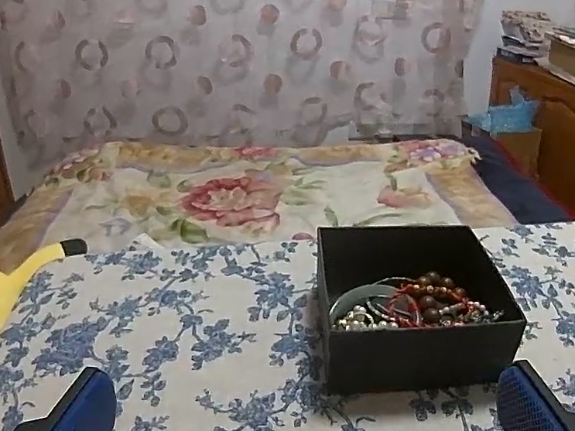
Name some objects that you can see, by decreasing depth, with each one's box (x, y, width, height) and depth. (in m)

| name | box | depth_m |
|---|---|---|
| blue plastic bag | [465, 87, 74, 48] | 1.897 |
| cardboard box | [495, 128, 47, 51] | 1.878 |
| black box | [317, 226, 209, 168] | 0.390 |

